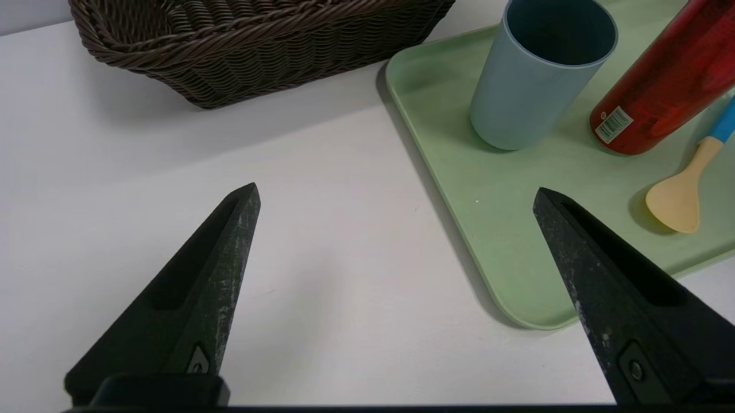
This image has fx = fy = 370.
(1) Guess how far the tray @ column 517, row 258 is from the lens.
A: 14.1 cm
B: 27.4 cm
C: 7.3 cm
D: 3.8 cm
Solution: B: 27.4 cm
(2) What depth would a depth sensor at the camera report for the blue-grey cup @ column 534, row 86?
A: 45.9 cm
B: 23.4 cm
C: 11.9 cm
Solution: B: 23.4 cm
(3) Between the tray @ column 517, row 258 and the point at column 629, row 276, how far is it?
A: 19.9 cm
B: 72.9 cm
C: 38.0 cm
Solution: A: 19.9 cm
